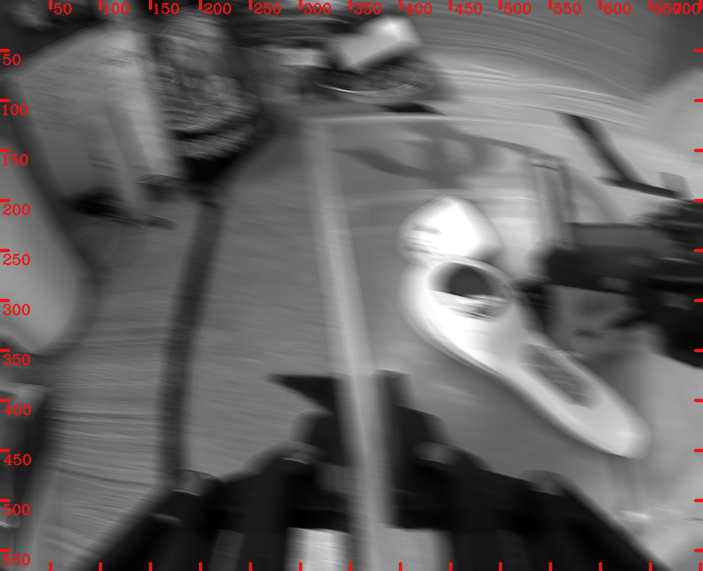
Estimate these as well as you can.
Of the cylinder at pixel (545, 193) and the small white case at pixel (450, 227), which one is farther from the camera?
The small white case

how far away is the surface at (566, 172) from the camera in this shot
Around 19.0 centimeters

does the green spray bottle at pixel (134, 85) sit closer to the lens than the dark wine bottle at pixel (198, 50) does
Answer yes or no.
No

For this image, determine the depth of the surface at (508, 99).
Around 39.8 centimeters

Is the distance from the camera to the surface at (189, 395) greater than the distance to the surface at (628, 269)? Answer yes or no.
Yes

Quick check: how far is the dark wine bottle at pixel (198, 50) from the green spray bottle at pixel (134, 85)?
Around 7.5 centimeters

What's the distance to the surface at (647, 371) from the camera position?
Around 16.2 centimeters

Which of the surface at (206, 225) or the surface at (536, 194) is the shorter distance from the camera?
The surface at (536, 194)

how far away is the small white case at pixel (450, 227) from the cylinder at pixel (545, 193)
Around 6.5 centimeters

